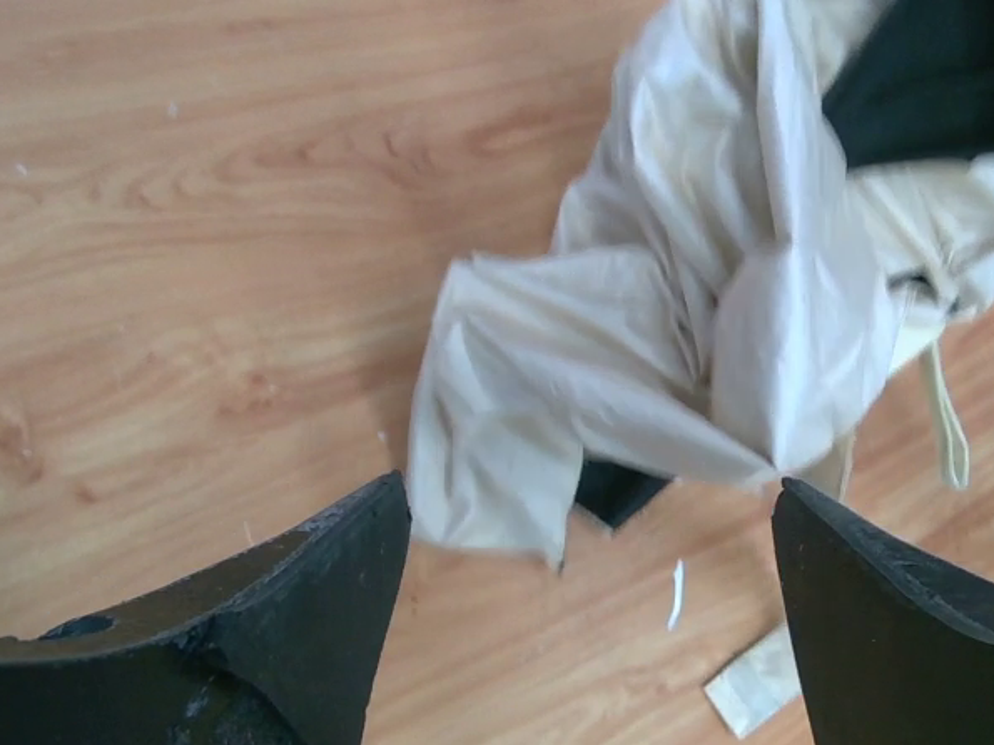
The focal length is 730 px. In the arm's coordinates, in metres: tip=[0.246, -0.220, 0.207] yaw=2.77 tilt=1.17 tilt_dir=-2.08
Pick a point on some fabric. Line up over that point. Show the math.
Fabric: at (685, 349)
Going straight down, the gripper lands at: (465, 545)
Error right in the image ≈ 0.053 m
Error up in the image ≈ 0.058 m
Image right, in the arm's axes = (cos(yaw), sin(yaw)) = (cos(2.77), sin(2.77)) = (-0.932, 0.363)
Image up, in the arm's axes = (-sin(yaw), cos(yaw)) = (-0.363, -0.932)
Move = error right × image right + error up × image up = 0.053 × (-0.932, 0.363) + 0.058 × (-0.363, -0.932) = (-0.070, -0.035) m
Goal = tip + move = (0.246, -0.220) + (-0.070, -0.035) = (0.176, -0.255) m
Length of the move = √((-0.070)² + (-0.035)²) = 0.078 m
Lined up before the move (within 0.02 m)? 0.078 ≥ 0.02, so no
